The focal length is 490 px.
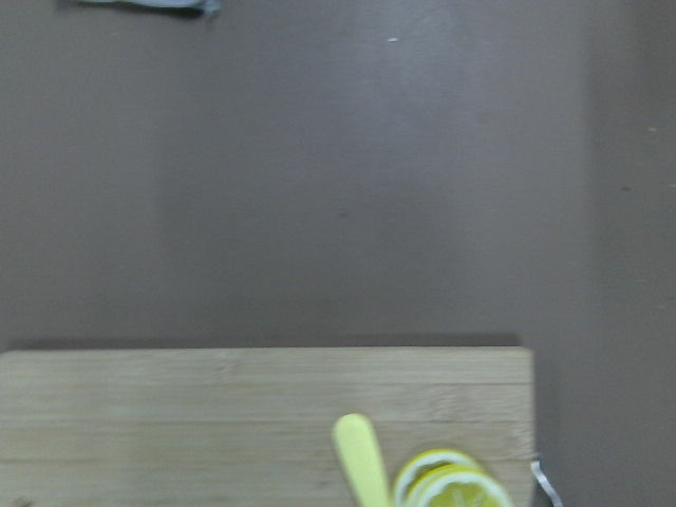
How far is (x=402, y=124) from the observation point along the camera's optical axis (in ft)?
1.080

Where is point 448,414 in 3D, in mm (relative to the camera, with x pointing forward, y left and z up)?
(296, -66, -99)

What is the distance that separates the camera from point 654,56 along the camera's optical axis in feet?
1.083

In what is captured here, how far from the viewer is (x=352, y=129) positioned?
1.080 ft

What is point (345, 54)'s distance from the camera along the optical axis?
334 millimetres

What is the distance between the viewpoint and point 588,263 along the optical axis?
32.0cm

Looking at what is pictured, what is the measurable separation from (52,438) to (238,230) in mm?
172

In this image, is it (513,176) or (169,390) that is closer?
(169,390)

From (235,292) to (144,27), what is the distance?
0.194 metres

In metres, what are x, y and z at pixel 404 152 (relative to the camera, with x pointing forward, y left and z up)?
(0.327, -0.043, 0.067)

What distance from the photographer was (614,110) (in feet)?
1.074

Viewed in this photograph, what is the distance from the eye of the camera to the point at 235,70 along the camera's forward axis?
334 millimetres

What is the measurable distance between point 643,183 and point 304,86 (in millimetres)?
235

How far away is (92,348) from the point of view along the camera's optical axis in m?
0.319

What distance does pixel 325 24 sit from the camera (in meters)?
0.336

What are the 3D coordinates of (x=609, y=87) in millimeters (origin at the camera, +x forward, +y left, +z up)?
(329, -183, 111)

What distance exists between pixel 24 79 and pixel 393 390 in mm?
325

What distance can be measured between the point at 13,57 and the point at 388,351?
325mm

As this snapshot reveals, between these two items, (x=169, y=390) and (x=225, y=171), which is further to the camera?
(x=225, y=171)

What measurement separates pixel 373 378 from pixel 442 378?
4.2cm

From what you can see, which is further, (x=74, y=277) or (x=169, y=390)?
(x=74, y=277)
